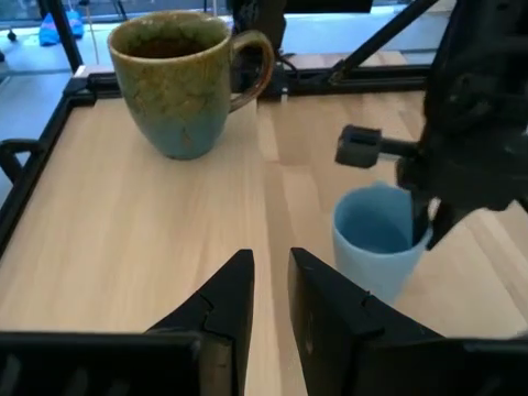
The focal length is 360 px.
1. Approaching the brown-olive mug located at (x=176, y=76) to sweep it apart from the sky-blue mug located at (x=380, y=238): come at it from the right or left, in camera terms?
right
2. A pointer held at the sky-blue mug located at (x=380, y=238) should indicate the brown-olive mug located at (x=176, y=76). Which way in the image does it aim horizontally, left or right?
left
